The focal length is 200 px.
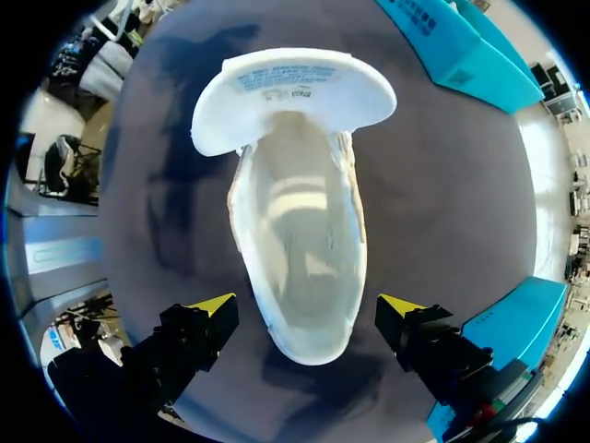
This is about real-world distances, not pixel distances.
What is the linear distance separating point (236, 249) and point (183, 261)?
0.081m

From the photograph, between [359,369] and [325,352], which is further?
[359,369]

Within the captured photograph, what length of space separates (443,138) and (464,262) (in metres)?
0.185

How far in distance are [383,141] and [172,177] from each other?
0.914 ft

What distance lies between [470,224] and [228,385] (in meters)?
0.459

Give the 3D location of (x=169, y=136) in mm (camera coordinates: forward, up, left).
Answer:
(207, 132, 203)

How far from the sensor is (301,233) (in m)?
0.211

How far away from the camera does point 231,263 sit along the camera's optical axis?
21.4 centimetres

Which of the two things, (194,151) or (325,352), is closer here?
(325,352)

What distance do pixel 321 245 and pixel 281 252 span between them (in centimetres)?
4.4

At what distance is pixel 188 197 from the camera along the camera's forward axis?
21.1 cm

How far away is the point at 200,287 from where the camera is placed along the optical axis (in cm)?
21.5

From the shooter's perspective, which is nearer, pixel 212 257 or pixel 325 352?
pixel 325 352

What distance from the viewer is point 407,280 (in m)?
0.217

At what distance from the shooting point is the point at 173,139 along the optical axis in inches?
8.16

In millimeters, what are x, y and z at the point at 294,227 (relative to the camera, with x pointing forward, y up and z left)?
(210, -1, 15)

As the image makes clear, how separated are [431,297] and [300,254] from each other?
195 millimetres

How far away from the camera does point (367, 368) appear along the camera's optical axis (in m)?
0.222

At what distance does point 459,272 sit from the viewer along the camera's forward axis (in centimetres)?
21.8

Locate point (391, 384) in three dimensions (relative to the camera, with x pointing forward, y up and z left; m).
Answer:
(0.224, -0.265, -0.140)

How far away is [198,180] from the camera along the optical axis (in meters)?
0.210
